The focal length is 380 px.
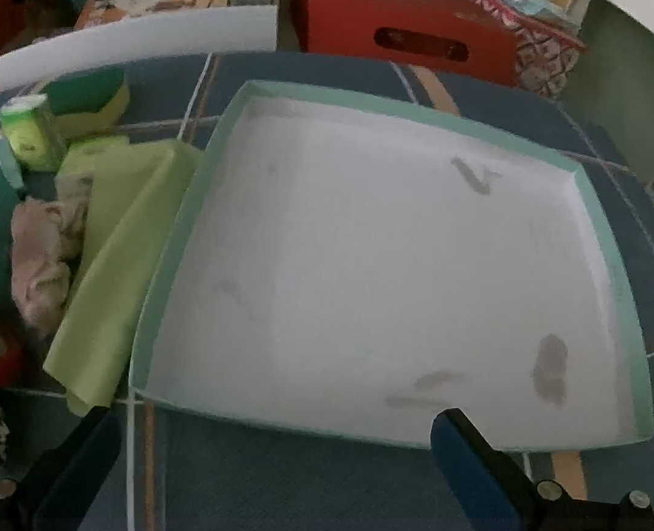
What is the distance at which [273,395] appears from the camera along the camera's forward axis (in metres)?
0.166

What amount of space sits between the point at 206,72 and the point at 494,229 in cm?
29.7

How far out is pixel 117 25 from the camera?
0.334 metres

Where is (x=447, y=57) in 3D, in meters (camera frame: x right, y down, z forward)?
(0.187, -0.309, 0.476)

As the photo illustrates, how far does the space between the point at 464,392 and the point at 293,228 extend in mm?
133

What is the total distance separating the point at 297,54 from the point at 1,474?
17.60 inches

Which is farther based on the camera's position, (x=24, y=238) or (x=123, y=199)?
(x=123, y=199)

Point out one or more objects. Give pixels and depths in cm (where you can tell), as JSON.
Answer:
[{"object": "crumpled pale pink cloth", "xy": [39, 261], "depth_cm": 14.7}, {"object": "lime-green cloth", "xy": [125, 261], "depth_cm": 17.4}, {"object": "shallow tray", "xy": [614, 263]}]

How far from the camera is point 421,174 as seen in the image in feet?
0.862

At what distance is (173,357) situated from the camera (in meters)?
0.167

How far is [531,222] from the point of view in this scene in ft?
0.841

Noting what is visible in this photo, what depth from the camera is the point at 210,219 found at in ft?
0.695

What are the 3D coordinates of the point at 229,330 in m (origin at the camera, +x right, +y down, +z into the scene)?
(-0.048, 0.032, 0.179)

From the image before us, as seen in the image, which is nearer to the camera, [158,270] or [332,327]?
[158,270]

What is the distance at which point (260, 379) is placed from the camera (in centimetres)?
16.9

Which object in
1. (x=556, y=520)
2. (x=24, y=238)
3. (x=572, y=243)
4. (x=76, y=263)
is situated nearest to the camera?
(x=556, y=520)

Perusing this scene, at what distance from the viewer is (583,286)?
0.232 meters
